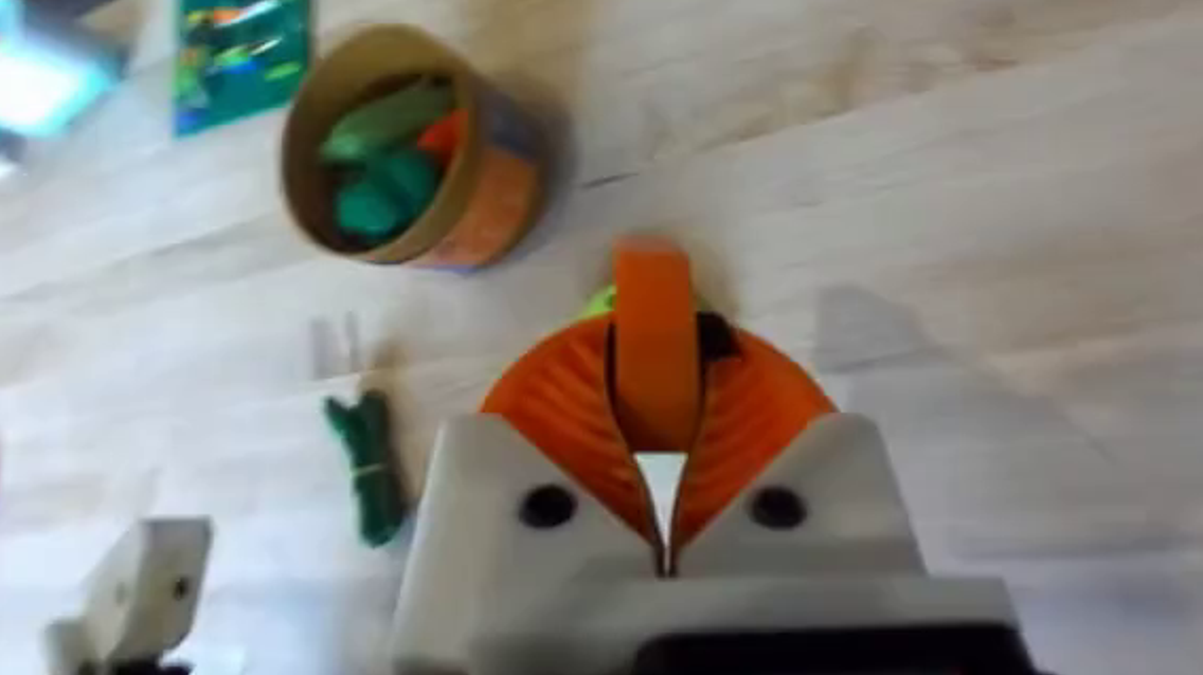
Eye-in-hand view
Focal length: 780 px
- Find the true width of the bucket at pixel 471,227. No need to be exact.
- Approximately 15 centimeters.
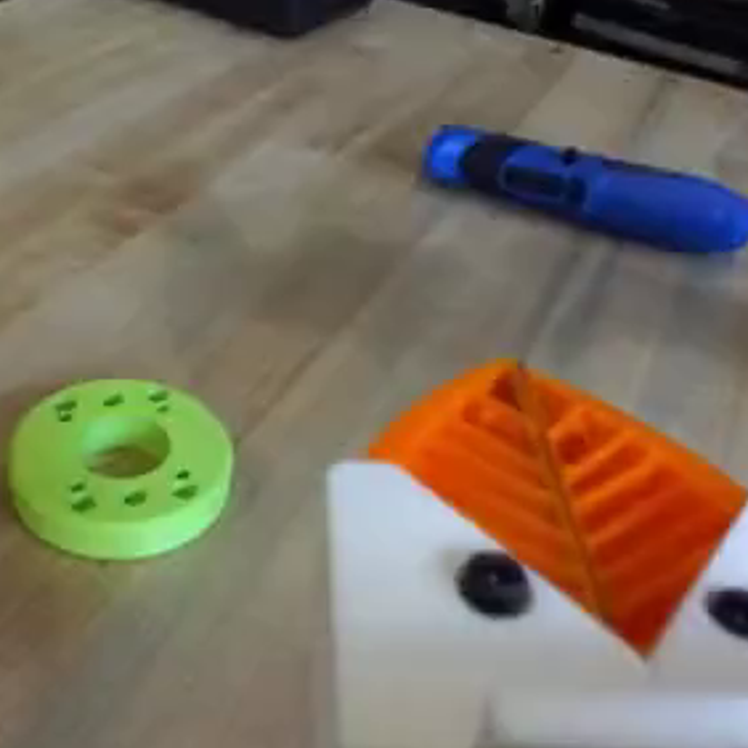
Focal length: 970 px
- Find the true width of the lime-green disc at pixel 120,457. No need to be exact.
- Approximately 9 centimeters.
